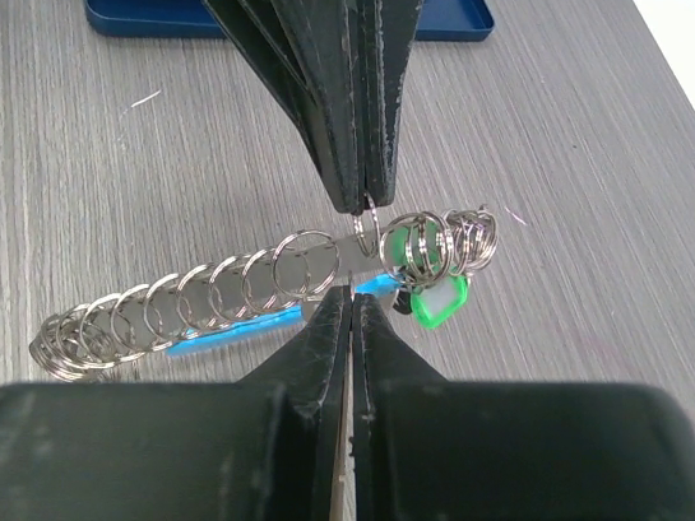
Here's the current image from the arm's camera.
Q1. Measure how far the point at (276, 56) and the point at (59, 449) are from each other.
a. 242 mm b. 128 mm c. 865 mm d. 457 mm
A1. b.

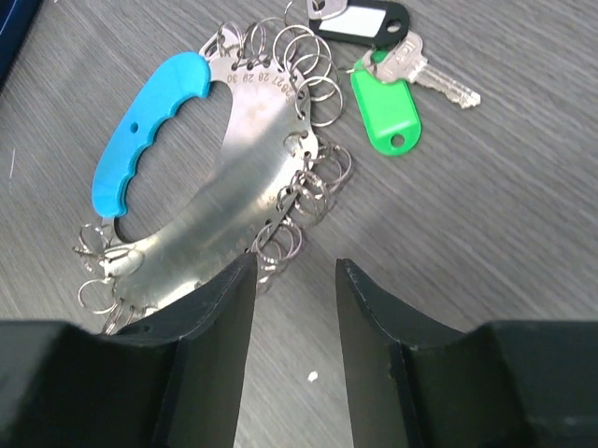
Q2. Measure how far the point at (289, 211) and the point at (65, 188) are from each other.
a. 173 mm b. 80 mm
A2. a.

